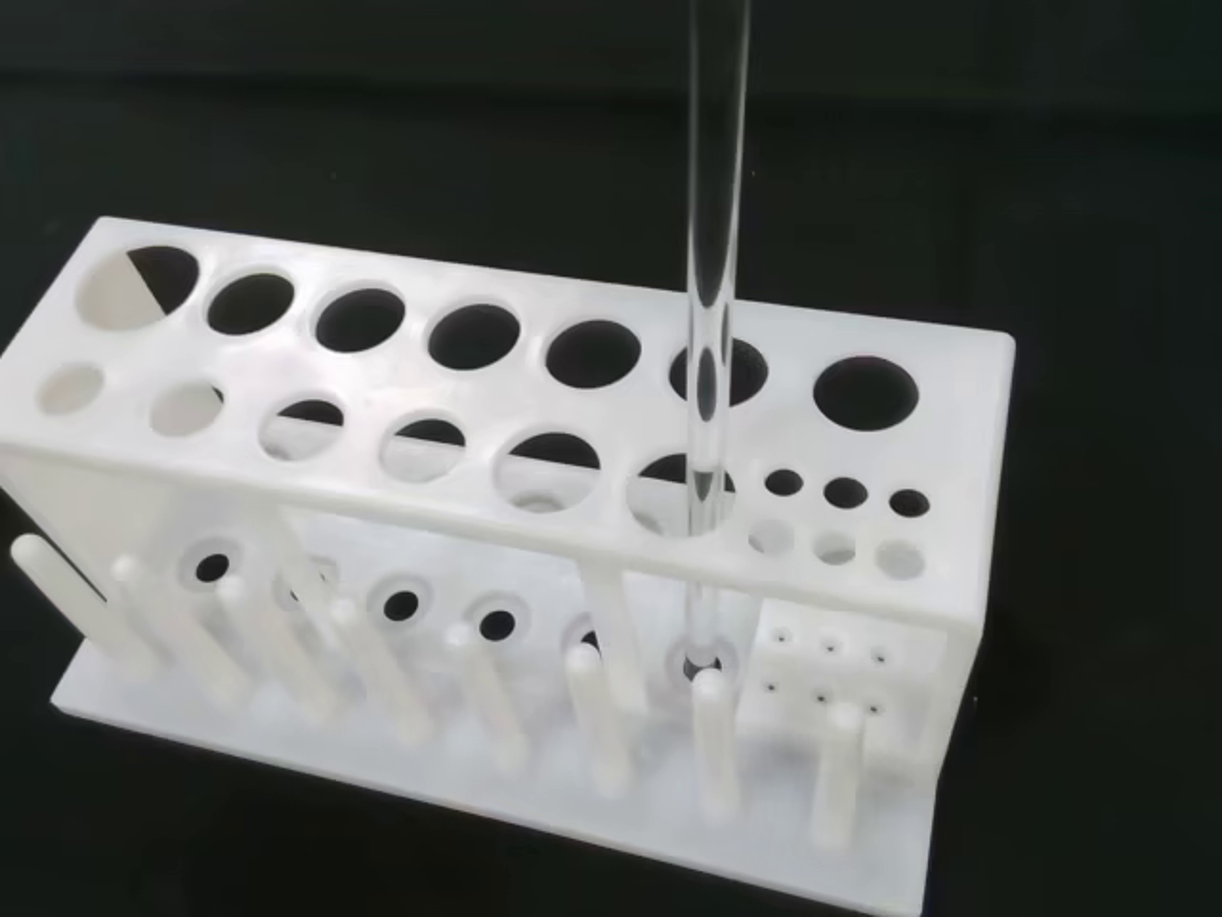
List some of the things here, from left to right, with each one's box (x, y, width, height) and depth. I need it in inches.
- white test tube rack: [0, 220, 1014, 695], 9.5 in
- clear glass tube: [685, 0, 65, 674], 6.1 in

